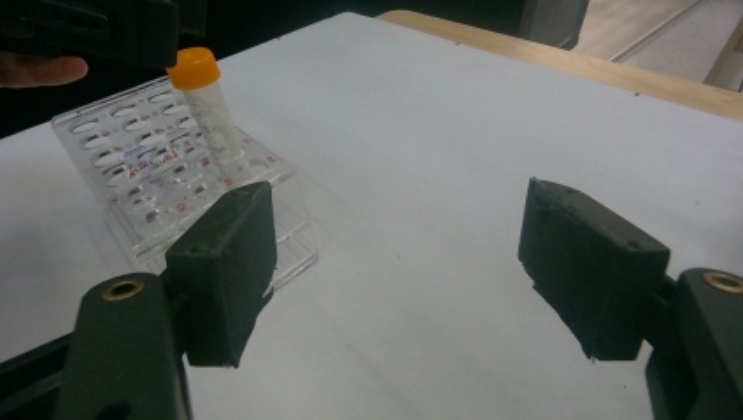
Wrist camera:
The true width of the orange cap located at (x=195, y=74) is 20 mm.
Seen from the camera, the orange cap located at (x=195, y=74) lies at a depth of 163 mm.
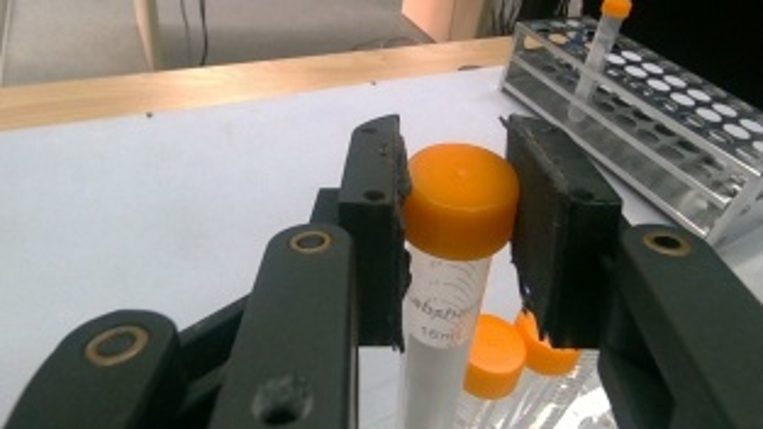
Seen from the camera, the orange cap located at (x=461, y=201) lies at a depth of 94 mm.
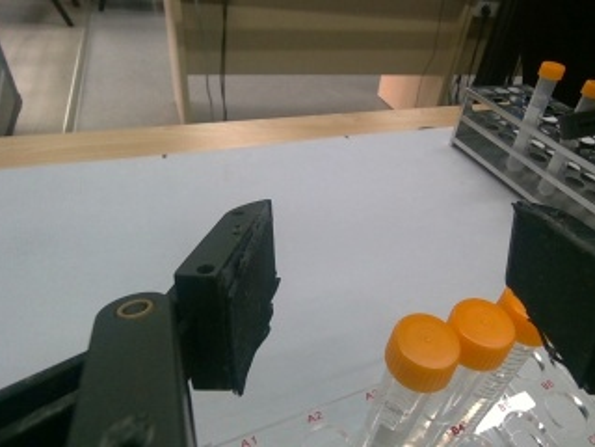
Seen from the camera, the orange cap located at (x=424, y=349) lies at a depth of 115 mm.
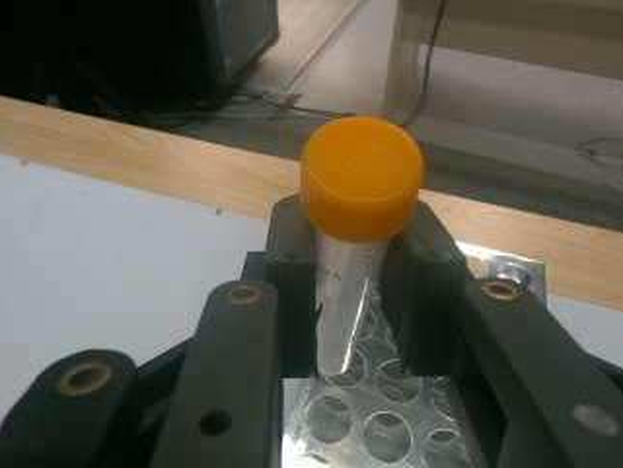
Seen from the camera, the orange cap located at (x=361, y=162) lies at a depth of 78 mm.
